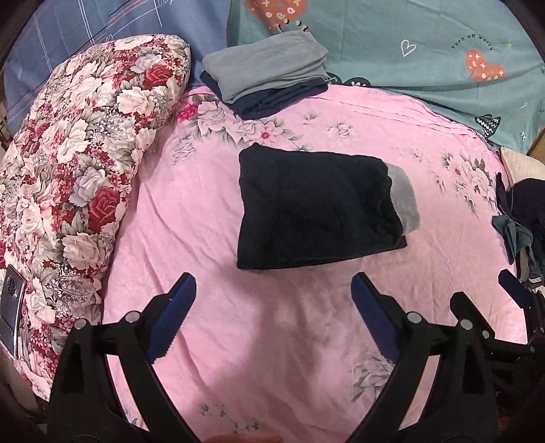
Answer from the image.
Report the depth value at point (118,172).
26cm

How far into the scene is point (372,229), counting from the camera?
25cm

Depth of the pink floral sheet at (273,341) from the viewer? Answer 'null' if you can't see it.
22cm

